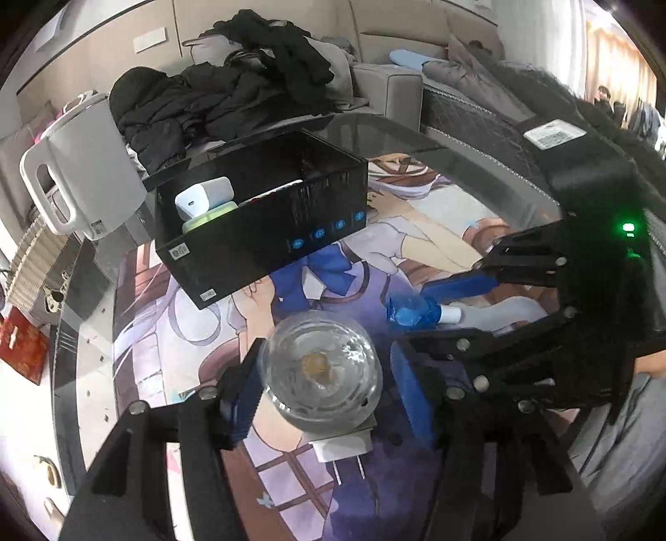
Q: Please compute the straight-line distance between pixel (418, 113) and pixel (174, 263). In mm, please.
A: 1048mm
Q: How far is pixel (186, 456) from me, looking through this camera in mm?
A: 45mm
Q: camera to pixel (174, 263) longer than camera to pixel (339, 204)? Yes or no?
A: No
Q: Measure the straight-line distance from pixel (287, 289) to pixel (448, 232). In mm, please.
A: 166mm
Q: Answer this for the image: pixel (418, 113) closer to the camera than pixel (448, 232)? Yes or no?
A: No
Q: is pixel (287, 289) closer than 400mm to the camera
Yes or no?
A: Yes
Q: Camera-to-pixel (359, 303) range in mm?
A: 190mm
